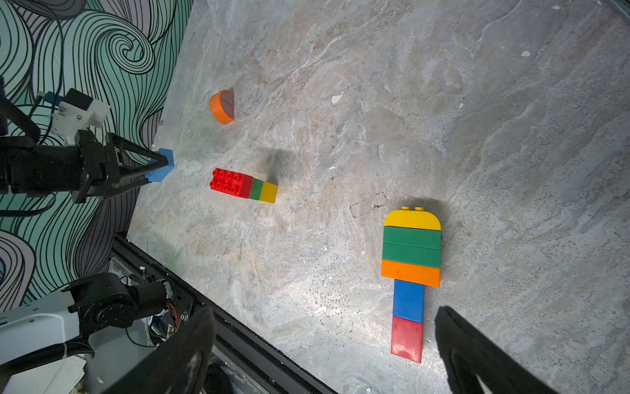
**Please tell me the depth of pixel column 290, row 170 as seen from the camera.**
Pixel column 290, row 170 sits about 39.7 centimetres away.

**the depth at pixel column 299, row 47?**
The depth is 43.4 centimetres.

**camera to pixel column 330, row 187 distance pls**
The camera is 35.6 centimetres from pixel column 330, row 187.

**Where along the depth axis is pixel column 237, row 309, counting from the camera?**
Estimated at 40.3 centimetres.

